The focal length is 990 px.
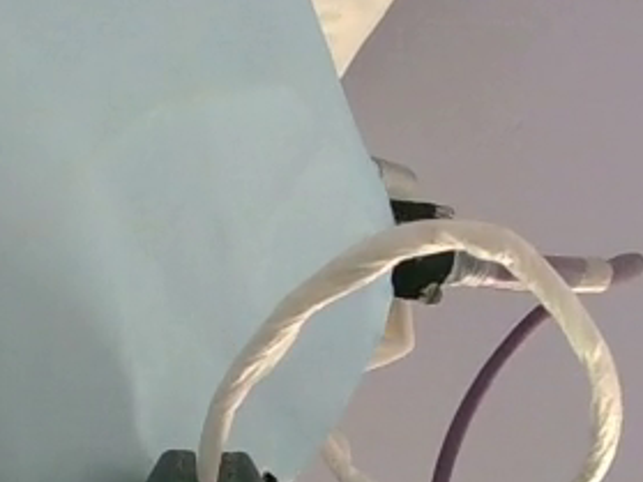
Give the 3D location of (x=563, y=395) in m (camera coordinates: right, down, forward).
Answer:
(0.208, 0.135, 0.876)

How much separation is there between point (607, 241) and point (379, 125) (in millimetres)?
218

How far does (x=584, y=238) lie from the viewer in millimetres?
876

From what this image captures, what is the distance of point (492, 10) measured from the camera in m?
0.870

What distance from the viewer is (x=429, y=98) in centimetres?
87.5

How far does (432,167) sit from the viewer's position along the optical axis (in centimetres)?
87.8

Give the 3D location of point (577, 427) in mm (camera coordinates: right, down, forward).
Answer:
(220, 163, 875)

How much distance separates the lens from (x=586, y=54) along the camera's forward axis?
0.869 meters

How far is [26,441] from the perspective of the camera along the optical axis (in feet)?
0.551

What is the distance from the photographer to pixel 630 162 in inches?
34.31

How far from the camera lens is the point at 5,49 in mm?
183

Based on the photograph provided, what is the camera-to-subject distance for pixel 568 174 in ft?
2.868

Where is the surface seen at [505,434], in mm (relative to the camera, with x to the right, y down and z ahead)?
(160, 171, 878)
